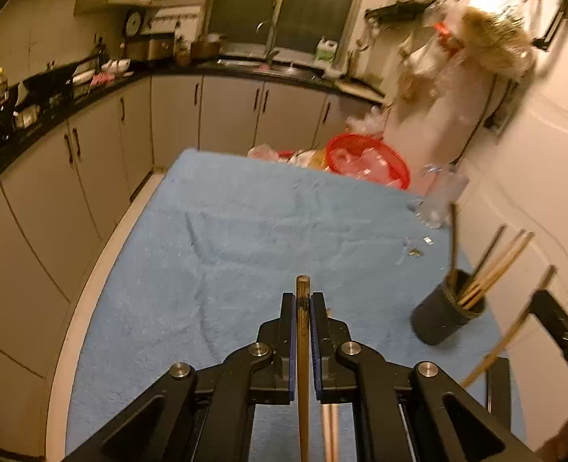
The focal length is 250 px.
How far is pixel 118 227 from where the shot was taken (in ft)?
4.104

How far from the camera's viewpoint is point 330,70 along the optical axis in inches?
59.37

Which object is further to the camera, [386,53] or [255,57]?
[255,57]

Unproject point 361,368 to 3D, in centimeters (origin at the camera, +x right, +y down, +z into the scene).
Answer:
(2.4, 4.3, 6.7)

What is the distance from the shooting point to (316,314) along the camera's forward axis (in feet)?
0.325

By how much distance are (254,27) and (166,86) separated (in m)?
0.882

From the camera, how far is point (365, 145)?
37.55 inches

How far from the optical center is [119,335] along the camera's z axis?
0.240 meters

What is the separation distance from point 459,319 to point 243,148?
154.4cm

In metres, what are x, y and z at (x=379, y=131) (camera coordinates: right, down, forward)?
(0.521, -0.549, 1.229)

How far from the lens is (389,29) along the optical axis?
114.5cm

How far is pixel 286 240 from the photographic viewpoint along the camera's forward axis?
41.6cm

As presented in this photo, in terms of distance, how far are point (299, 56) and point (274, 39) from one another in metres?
0.245

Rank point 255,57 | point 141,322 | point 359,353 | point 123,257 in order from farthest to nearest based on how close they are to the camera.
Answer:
point 255,57
point 123,257
point 141,322
point 359,353

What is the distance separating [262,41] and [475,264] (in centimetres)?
201.4

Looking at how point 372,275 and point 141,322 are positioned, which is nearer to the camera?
point 141,322

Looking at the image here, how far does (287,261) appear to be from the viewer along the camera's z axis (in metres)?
0.385

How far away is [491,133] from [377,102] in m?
0.896

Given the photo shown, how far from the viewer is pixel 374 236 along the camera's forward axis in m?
0.472

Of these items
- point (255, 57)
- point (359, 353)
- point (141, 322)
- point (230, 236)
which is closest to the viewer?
point (359, 353)

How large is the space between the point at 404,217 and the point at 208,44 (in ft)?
5.608

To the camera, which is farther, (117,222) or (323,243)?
(117,222)

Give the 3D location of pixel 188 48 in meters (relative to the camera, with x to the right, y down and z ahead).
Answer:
(-0.708, -1.317, 1.358)
